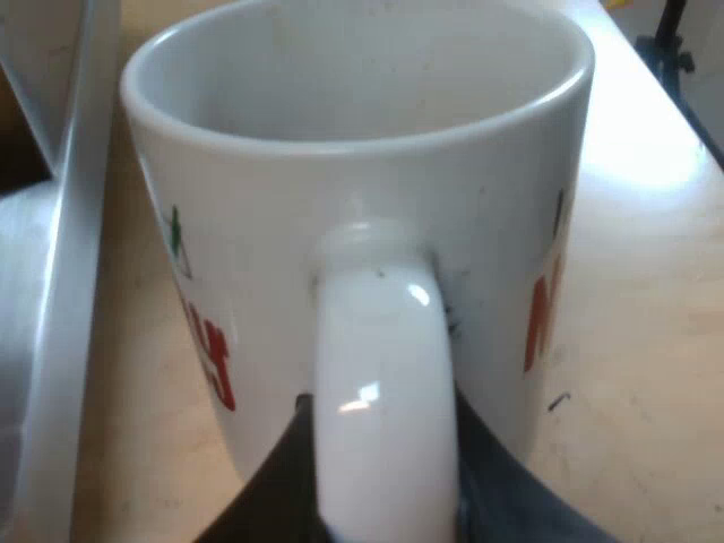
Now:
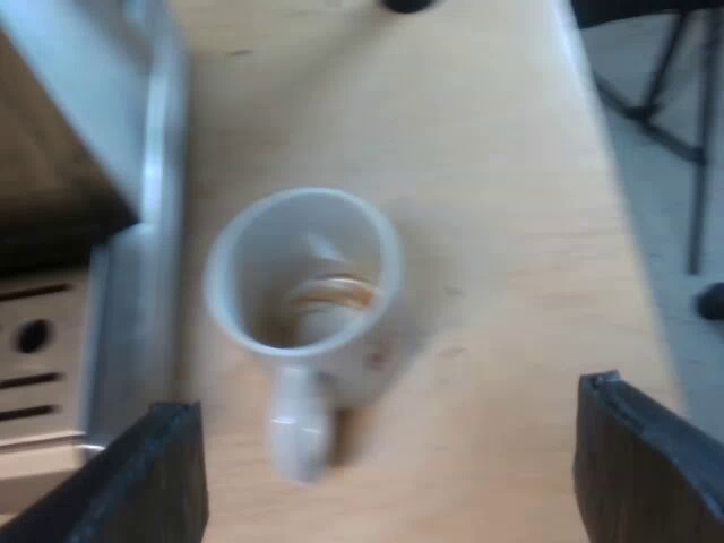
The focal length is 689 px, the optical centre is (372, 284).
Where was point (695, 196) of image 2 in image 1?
hidden
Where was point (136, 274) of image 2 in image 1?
[31, 247]
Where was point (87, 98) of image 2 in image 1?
out of view
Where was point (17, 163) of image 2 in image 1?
out of view
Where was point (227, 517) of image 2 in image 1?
out of view
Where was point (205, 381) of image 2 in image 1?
[136, 452]
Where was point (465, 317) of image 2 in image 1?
[563, 347]
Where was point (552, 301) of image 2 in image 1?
[689, 325]
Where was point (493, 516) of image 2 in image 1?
out of view
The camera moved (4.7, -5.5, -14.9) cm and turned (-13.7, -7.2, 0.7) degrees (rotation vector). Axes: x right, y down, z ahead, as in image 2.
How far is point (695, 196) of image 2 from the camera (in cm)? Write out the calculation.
Match in image 1: hidden, so can't triangulate
Depth ≈ 120.9 cm
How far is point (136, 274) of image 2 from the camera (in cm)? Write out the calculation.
Match in image 1: (31, 247)
Lens distortion: small
Corrected for the turn = (31, 247) rotated by (13.7, 7.2, -0.7) degrees = (121, 86)
Shift in y = 86 - 274 = -188 px
Pixels from centre = 86 - 284 = -198 px
Depth = (focal length × move down - pixels from centre × move ahead) / shift = (689 × (-5.5) - (-198) × (-14.9)) / (-188) = (-3789.5 - 2950.2) / (-188) = -6739.7 / (-188) = 35.8 cm
